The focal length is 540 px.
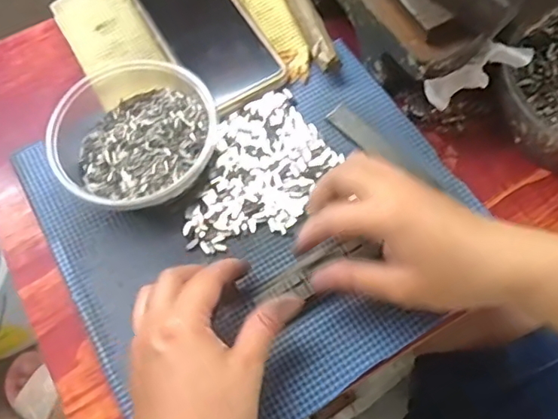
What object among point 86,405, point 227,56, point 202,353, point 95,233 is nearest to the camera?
point 202,353

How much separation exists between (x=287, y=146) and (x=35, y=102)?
0.21m

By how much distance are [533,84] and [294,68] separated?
0.592 feet

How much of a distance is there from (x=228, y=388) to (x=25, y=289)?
187 mm

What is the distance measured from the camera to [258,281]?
367 mm

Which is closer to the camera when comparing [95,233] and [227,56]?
[95,233]

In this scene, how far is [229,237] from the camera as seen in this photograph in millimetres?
378

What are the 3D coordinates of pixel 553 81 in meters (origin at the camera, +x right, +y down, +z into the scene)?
(0.200, -0.093, 0.387)

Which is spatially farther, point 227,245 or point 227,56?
point 227,56

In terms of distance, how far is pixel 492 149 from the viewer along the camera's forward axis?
15.82 inches

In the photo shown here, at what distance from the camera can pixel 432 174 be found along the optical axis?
1.282 ft

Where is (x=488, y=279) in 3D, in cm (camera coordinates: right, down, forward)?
(12.0, 4.0, 30.6)

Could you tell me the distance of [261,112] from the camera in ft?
1.36

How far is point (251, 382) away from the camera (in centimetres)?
29.7

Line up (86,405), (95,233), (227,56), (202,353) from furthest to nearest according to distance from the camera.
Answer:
(227,56), (95,233), (86,405), (202,353)

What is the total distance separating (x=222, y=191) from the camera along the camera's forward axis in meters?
0.39

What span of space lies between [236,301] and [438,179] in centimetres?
16.8

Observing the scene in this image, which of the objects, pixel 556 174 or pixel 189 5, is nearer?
pixel 556 174

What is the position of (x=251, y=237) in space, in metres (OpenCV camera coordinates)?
(-0.019, 0.020, 0.378)

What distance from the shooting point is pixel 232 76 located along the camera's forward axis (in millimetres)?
429

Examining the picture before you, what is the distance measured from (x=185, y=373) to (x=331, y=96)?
0.24 meters

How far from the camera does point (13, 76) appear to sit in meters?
0.47

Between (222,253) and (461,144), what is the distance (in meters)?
0.20
